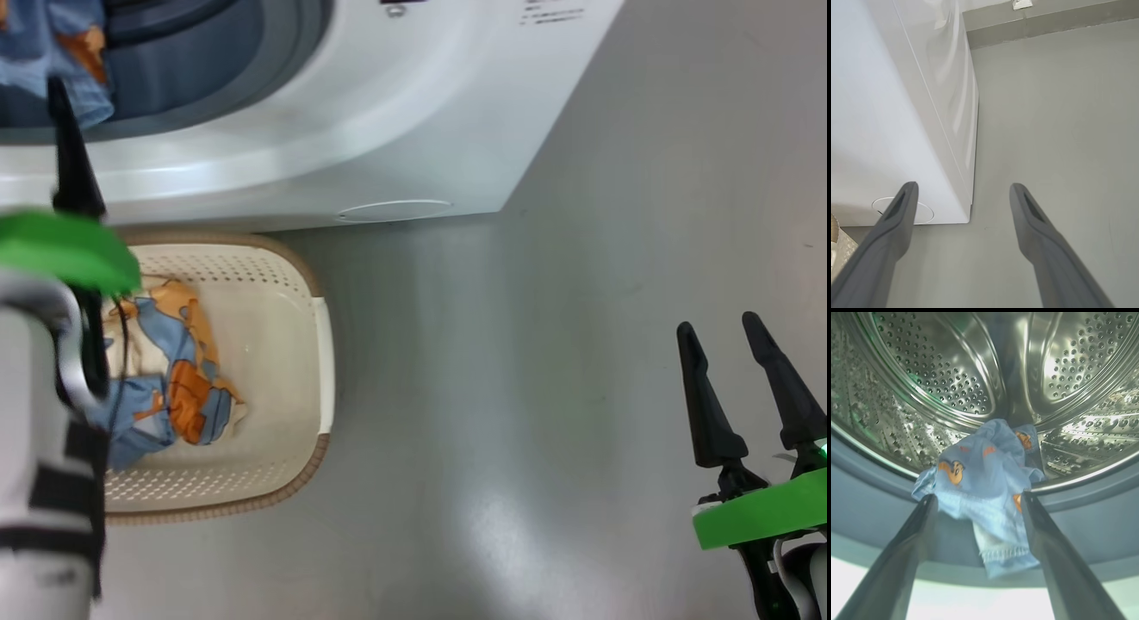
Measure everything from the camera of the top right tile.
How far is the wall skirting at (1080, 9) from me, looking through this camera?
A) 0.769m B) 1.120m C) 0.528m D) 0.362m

A

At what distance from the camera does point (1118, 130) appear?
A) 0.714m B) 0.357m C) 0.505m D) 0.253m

C

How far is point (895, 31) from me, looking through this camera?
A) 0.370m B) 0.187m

B

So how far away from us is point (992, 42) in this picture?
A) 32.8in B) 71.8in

A

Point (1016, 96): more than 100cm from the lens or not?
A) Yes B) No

B

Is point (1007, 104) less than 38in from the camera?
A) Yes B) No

A

